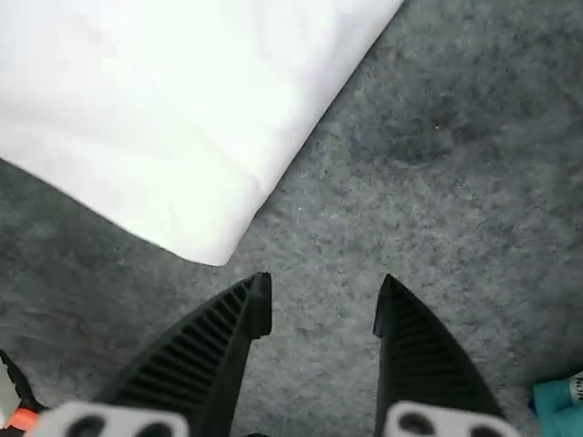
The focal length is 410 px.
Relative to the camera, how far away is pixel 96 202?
186mm

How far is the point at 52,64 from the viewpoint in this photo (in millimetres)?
157

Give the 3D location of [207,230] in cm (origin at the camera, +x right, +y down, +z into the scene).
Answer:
(-4.4, 0.6, 19.2)

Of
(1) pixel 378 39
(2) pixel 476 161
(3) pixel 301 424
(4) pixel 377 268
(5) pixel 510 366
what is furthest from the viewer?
(3) pixel 301 424

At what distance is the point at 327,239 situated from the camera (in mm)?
193

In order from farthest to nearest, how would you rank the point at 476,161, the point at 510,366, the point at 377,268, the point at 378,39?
1. the point at 510,366
2. the point at 377,268
3. the point at 476,161
4. the point at 378,39

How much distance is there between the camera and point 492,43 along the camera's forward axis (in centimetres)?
15.1

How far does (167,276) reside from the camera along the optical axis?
0.20 metres

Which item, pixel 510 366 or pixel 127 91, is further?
pixel 510 366

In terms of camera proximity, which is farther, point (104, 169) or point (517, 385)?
point (517, 385)

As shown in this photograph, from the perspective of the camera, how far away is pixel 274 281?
0.673 feet

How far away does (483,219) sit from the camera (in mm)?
186

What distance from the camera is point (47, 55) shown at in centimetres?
15.6

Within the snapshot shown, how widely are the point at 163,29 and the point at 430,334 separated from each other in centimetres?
13.7

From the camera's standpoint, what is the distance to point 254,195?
18.2cm

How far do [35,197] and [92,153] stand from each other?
0.123 ft

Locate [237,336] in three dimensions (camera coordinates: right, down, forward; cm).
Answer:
(-1.6, 3.0, 10.5)

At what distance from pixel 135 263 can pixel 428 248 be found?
142 millimetres

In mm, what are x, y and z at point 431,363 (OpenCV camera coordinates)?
(29, 32, 91)

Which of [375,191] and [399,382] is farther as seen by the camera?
[375,191]

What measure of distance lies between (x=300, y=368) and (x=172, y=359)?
0.16 meters

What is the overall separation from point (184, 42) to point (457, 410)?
146 millimetres

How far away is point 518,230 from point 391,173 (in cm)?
6.7
